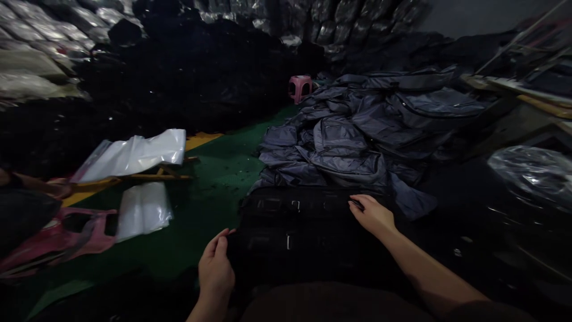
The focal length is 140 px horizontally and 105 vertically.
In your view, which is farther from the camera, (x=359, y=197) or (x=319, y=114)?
(x=319, y=114)

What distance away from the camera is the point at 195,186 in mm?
1090

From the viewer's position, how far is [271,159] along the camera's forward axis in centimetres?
114.8

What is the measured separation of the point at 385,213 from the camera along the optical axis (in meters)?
0.33

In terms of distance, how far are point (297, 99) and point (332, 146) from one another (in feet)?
5.63

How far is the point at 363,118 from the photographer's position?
1064mm

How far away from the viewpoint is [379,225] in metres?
0.32

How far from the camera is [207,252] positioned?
299 mm

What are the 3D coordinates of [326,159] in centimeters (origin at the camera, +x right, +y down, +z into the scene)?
(26.6, -3.2, 102.7)

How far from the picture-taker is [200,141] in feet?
5.16

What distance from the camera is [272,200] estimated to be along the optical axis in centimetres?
39.3

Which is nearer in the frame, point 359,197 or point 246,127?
point 359,197

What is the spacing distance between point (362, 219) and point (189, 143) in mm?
1854

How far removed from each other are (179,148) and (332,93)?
1.43 m

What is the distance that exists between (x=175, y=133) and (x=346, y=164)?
123.3 centimetres

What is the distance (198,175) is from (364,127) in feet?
4.64

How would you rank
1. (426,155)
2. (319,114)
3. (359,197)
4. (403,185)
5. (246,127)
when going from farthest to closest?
(246,127)
(319,114)
(426,155)
(403,185)
(359,197)

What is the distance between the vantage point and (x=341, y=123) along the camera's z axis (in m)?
1.14

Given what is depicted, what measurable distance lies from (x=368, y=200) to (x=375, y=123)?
921 millimetres

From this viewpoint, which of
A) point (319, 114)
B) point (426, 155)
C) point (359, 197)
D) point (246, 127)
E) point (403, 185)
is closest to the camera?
point (359, 197)

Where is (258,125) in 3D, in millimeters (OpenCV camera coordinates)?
(-364, -558, 1614)

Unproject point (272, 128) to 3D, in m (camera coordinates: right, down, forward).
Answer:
(-0.196, -0.513, 1.587)

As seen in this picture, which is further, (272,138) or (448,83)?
(272,138)
